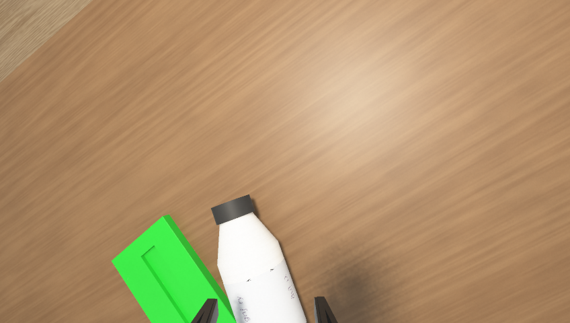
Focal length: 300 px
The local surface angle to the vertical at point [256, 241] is 40°.
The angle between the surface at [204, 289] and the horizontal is 0°.
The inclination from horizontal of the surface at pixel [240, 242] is 27°.
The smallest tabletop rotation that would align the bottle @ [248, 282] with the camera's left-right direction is 69°.
